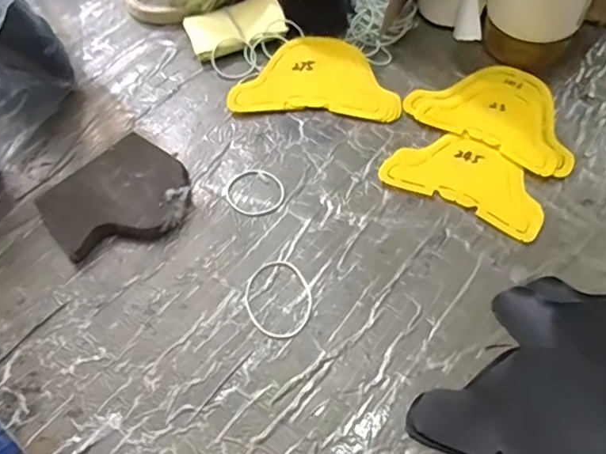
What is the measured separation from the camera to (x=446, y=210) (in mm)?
433

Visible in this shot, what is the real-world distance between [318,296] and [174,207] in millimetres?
132

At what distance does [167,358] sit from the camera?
38.2cm

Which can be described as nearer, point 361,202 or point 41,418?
point 41,418

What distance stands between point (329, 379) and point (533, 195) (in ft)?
0.710

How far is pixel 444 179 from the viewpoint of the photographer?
0.444 metres

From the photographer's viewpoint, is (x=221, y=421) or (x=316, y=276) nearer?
(x=221, y=421)

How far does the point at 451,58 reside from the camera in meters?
0.517

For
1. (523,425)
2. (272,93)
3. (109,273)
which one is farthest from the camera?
(272,93)

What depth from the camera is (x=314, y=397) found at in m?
0.364

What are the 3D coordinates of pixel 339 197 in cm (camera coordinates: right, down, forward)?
(2.9, -2.4, 44.5)

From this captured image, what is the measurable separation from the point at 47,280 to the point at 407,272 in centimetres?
26.8

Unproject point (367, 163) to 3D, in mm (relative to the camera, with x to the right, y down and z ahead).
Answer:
(53, -53, 461)

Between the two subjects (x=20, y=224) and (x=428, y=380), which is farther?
(x=20, y=224)

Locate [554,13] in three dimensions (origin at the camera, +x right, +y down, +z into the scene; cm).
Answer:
(20.6, -17.6, 45.5)

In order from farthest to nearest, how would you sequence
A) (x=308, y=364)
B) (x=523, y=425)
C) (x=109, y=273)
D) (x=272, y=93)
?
(x=272, y=93) → (x=109, y=273) → (x=308, y=364) → (x=523, y=425)

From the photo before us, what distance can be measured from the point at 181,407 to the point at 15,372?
0.118 m

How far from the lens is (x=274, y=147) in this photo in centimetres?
47.2

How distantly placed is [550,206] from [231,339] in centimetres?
26.3

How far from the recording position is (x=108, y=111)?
0.499 meters

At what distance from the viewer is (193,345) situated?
386 mm

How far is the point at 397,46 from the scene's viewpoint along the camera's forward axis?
52.6cm

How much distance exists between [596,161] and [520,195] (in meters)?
0.075
